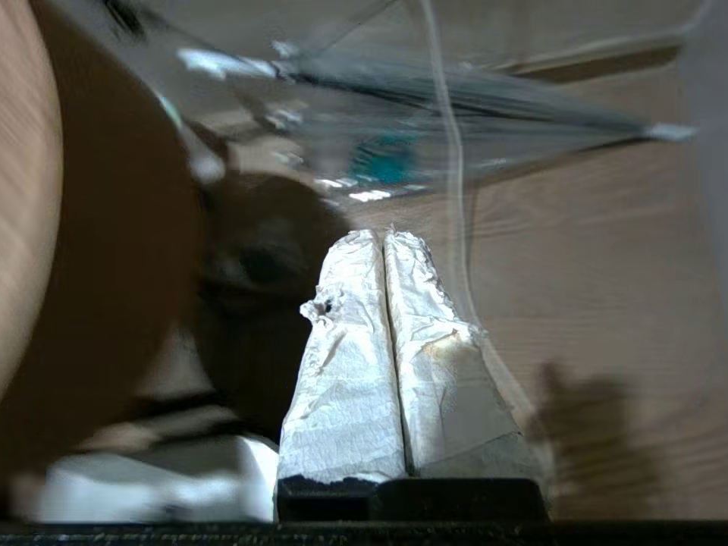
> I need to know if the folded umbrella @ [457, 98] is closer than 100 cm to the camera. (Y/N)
Y
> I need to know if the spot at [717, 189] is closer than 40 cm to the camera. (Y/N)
N
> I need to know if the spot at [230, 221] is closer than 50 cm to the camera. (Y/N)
N
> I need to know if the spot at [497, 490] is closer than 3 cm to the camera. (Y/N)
N
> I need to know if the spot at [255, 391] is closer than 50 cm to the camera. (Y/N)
N
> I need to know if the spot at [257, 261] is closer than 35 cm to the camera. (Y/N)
N
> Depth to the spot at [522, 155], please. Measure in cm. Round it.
approximately 75 cm
